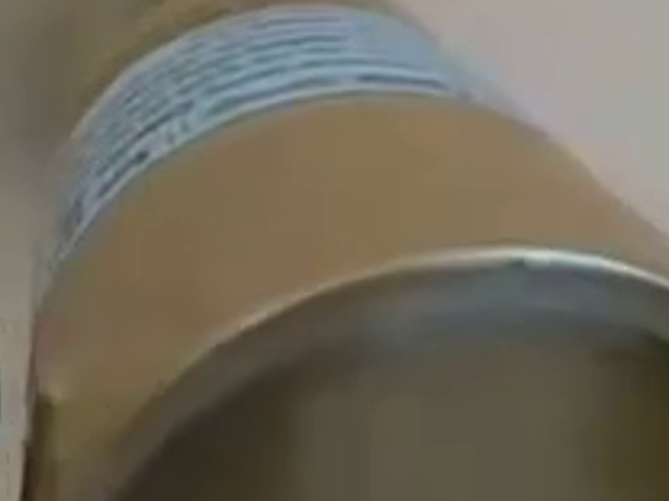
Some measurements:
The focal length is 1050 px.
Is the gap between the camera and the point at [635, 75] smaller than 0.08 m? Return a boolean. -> False
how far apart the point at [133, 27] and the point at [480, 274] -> 0.106 m.
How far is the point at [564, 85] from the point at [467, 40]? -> 0.020 m.
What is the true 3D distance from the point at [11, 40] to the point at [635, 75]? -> 0.105 m.
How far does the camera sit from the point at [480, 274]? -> 0.072 m.
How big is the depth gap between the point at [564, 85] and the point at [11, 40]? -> 0.026 m.
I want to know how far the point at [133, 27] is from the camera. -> 0.162 m.
